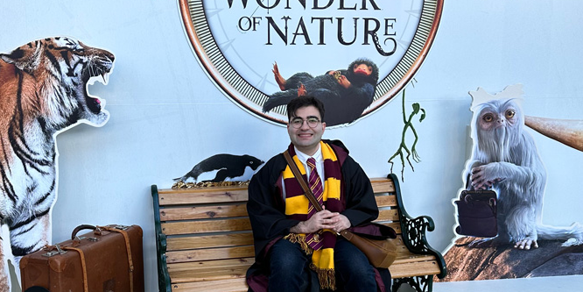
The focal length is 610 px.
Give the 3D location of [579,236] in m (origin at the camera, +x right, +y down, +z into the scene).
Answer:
(1.97, 0.62, 4.20)

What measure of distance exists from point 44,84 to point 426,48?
230 cm

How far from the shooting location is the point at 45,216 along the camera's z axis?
132 inches

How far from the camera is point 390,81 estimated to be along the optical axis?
383cm

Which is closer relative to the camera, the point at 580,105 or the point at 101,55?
the point at 101,55

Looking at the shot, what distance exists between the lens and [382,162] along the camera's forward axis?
3920 mm

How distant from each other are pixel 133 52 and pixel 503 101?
2.30 m

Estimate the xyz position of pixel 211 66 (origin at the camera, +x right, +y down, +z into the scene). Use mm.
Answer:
(-475, -473, 3575)

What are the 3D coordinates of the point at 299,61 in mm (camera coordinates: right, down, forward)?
(51, -515, 3708)

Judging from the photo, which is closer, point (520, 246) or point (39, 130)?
point (39, 130)

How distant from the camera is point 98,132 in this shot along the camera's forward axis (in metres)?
3.47

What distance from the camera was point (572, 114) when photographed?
4131 mm

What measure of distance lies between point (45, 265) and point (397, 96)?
7.44ft

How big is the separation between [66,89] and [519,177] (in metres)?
2.86

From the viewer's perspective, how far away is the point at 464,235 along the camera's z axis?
4.00m

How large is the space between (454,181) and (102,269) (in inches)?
89.4

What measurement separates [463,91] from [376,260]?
138 centimetres

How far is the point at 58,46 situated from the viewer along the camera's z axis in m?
3.30

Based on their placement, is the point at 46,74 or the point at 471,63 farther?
the point at 471,63

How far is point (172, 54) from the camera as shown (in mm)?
3522

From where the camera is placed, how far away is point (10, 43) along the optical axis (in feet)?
10.9
